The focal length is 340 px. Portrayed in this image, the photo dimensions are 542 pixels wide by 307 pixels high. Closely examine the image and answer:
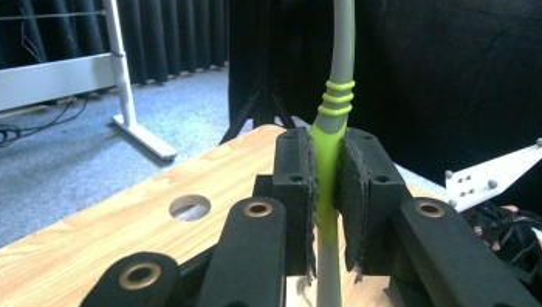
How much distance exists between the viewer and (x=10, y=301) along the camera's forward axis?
0.31m

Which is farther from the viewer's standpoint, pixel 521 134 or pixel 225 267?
pixel 521 134

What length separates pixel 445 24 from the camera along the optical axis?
1.05m

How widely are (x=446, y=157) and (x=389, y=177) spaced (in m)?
1.24

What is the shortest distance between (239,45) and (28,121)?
1.23m

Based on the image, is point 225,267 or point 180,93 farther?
point 180,93

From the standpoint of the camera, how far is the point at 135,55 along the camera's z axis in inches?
83.67

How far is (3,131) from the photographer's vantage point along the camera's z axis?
5.573 ft

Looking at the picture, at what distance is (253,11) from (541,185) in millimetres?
1153

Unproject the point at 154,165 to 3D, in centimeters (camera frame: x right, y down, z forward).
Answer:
(-52.5, 5.2, 155.7)

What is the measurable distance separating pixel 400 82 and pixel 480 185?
1049mm

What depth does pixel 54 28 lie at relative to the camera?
1.69m

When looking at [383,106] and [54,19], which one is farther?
[54,19]

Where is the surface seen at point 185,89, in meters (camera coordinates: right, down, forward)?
(-0.572, -0.432, 2.286)

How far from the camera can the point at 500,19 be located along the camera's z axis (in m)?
0.93

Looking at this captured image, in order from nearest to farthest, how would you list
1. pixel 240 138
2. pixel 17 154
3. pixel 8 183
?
pixel 240 138 → pixel 8 183 → pixel 17 154

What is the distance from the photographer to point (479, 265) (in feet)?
0.18

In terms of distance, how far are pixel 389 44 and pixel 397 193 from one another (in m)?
1.27

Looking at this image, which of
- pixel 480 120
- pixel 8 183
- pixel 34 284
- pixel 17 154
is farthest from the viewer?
pixel 17 154

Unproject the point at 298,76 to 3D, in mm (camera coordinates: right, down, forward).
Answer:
(127, -354, 1543)

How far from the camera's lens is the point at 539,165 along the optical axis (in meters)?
0.96

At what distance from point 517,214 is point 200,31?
2461 mm

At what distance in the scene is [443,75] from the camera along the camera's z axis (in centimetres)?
109.7
